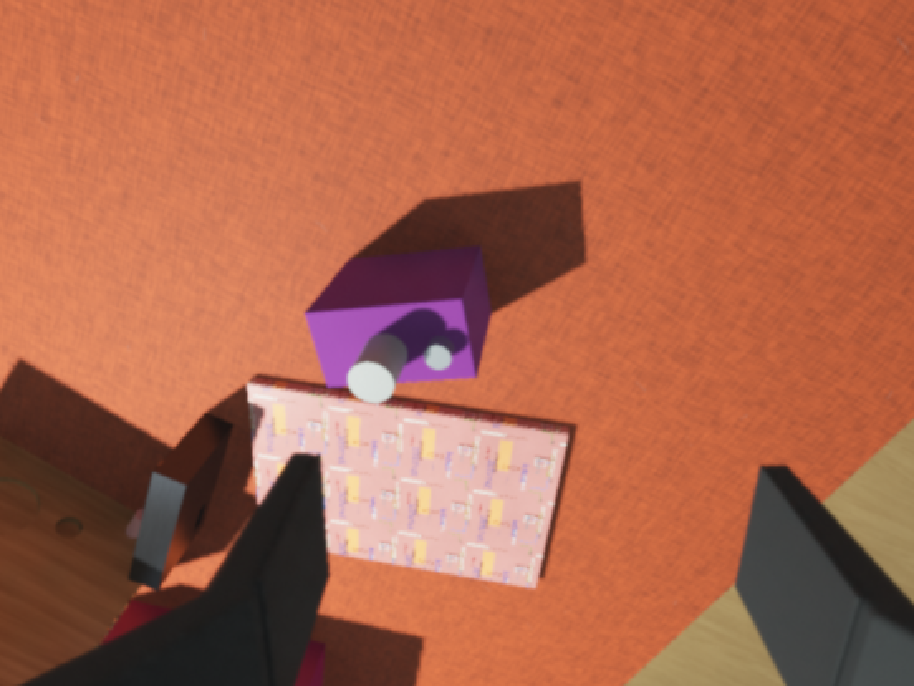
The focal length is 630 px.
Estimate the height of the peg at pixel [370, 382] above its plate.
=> About 3.1 centimetres
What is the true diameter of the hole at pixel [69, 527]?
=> About 1.9 centimetres
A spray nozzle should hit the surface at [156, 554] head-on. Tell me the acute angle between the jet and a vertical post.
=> About 1 degree
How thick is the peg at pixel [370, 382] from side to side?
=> About 2.4 centimetres
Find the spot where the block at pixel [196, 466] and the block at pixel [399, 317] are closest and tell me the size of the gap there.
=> About 14.8 centimetres
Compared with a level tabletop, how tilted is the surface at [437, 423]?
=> About 2 degrees
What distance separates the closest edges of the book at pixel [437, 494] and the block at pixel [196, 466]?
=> About 1.9 centimetres
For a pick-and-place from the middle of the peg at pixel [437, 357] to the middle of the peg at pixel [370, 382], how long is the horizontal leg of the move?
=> About 3.1 centimetres
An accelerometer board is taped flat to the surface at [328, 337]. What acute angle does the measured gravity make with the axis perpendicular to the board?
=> About 0 degrees
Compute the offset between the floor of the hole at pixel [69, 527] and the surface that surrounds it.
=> About 0.7 centimetres
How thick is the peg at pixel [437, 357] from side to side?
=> About 1.5 centimetres
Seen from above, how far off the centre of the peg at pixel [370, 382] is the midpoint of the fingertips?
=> About 13.4 centimetres
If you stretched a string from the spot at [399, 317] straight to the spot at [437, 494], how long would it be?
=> About 20.1 centimetres
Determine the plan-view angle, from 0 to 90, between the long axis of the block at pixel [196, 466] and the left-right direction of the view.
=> About 67 degrees
